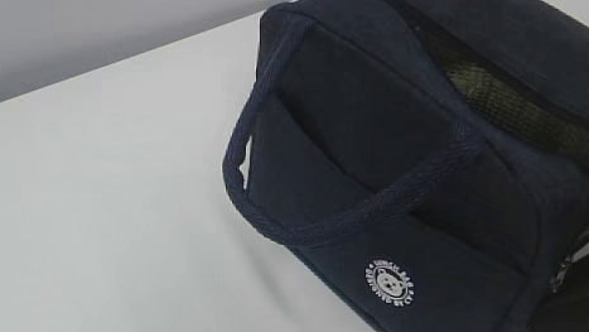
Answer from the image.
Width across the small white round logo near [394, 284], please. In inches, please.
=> 1.3
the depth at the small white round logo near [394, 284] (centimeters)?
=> 38.0
